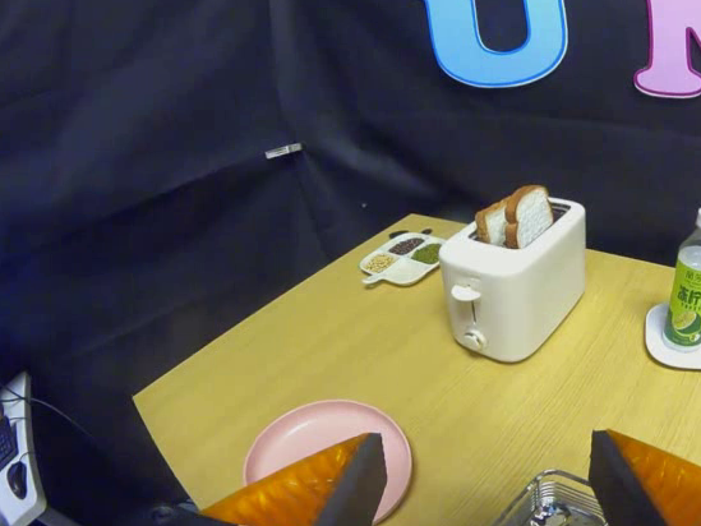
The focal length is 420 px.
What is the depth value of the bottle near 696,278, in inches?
13.6
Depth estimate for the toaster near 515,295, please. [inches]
17.2
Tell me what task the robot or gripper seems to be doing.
It may be about to move the bread from the toaster to the plate, though nothing has been gripped yet.
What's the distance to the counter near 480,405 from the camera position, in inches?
17.6
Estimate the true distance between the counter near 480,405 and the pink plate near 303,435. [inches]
8.7
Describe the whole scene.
A light wooden table stands in front of dark fabric, with a white toaster holding slices of bread, a pink plate, a divided dish of small grains or beans, a green-labelled bottle on a white coaster or dish, and a metal wire basket or rack at the bottom edge. Two orange and black gripper fingers reach in from the bottom, and parts of a blue letter and a pink letter hang on the fabric above. A white surface with a dark mouse and part of a keyboard is visible at the left edge.
